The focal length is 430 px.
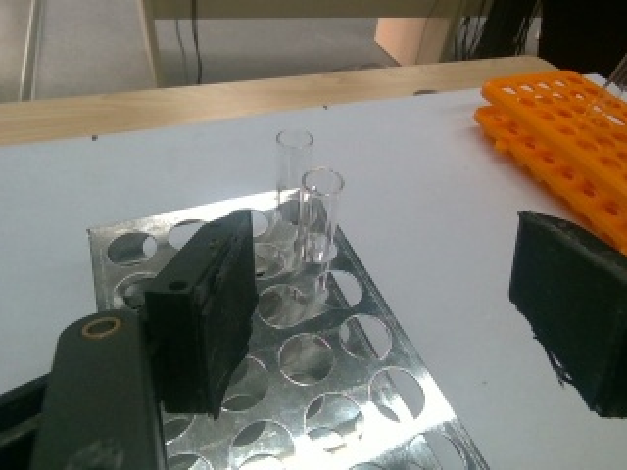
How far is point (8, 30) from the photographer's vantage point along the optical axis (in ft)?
6.401

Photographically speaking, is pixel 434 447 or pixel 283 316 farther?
pixel 283 316

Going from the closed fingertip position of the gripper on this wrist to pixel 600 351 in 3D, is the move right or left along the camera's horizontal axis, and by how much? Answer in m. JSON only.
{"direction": "right", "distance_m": 0.034}

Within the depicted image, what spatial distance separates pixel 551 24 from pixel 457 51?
0.491m

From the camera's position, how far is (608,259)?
73mm

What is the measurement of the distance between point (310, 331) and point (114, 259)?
8.2 cm

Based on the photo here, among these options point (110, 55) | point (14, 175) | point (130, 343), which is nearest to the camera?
point (130, 343)

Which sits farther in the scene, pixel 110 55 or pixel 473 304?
pixel 110 55

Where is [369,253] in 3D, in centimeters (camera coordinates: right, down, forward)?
(3.8, 1.2, 28.3)

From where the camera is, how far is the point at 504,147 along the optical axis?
0.362m

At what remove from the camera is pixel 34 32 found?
1.970 metres

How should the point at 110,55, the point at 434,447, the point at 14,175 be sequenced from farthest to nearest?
the point at 110,55 > the point at 14,175 > the point at 434,447

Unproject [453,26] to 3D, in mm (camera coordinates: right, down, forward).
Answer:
(551, -819, 1629)

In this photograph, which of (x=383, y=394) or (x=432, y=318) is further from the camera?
(x=432, y=318)

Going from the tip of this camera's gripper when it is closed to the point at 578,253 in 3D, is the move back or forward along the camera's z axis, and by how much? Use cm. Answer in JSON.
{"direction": "back", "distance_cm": 3.2}

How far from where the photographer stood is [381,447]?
12.9cm

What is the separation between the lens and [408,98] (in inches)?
17.15

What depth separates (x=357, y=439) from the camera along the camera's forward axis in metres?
0.130

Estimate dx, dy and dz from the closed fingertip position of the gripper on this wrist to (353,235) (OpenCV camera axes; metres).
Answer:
(0.011, -0.001, 0.183)

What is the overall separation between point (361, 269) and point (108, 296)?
97 mm

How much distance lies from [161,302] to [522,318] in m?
0.247

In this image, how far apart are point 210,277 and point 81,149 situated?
307 millimetres

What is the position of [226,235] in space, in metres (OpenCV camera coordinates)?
(-0.018, 0.000, 0.089)

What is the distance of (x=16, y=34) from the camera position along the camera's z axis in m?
1.939

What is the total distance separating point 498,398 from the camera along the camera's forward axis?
0.719 feet

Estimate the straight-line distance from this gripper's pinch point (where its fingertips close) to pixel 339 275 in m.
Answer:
0.065

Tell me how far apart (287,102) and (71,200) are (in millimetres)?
233
